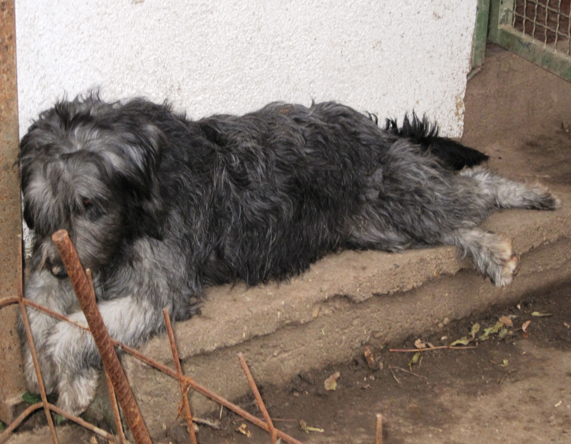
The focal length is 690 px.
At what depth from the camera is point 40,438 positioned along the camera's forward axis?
339 centimetres

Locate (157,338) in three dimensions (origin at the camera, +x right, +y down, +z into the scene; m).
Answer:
(-0.59, 0.54, 3.21)

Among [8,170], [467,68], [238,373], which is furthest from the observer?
[467,68]

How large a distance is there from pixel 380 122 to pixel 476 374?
6.35ft

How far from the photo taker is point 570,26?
5.32 meters

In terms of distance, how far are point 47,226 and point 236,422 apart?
134 centimetres

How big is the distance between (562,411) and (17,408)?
2738 millimetres

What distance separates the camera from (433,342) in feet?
13.7

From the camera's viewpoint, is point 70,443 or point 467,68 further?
point 467,68

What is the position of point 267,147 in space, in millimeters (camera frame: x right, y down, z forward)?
(-96, -393, 3660)

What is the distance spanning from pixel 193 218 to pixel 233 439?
1087 millimetres

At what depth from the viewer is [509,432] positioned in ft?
11.0

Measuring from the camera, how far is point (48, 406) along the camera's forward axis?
2346 mm

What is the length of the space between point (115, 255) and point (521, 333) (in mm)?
2545

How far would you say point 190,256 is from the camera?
344 cm

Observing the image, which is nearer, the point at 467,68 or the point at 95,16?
the point at 95,16

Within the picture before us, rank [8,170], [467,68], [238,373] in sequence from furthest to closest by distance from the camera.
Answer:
[467,68], [238,373], [8,170]

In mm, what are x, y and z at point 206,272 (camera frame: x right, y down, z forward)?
(-407, 261, 3562)

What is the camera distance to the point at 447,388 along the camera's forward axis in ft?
12.3

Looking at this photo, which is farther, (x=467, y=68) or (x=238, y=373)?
(x=467, y=68)

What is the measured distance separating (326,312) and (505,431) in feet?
3.50

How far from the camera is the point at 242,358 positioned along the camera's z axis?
1.58 m

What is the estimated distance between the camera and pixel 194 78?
13.3 feet
